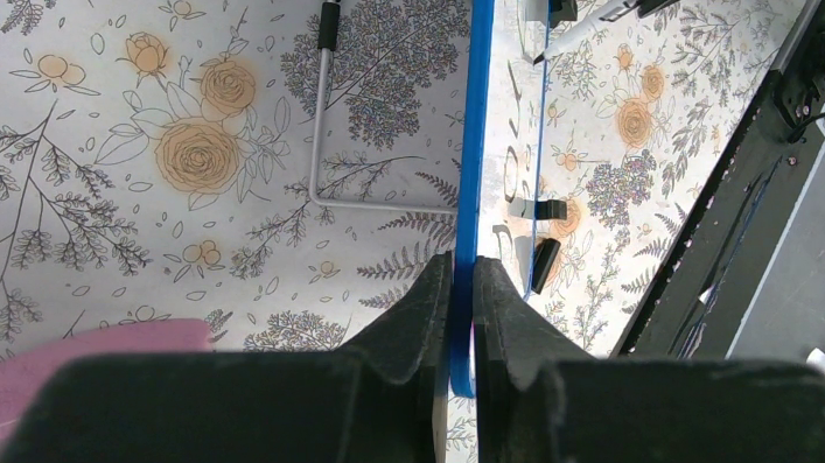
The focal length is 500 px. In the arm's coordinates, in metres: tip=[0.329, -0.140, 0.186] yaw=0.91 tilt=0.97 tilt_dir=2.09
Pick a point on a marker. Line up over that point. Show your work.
Marker: at (627, 1)
Going straight down, the gripper lands at: (331, 234)
Gap right in the picture ≈ 0.110 m
Gap up in the picture ≈ 0.117 m
Picture right, in the arm's axes = (cos(yaw), sin(yaw)) = (cos(0.91), sin(0.91)) = (0.614, 0.790)
Picture up, in the arm's axes = (-sin(yaw), cos(yaw)) = (-0.790, 0.614)
Move = gap right × picture right + gap up × picture up = 0.110 × (0.614, 0.790) + 0.117 × (-0.790, 0.614) = (-0.025, 0.159) m
Target = tip + move = (0.329, -0.140) + (-0.025, 0.159) = (0.304, 0.019) m
Length of the move = √((-0.025)² + 0.159²) = 0.161 m
Already lined up (within 0.02 m)? 0.161 ≥ 0.02, so no
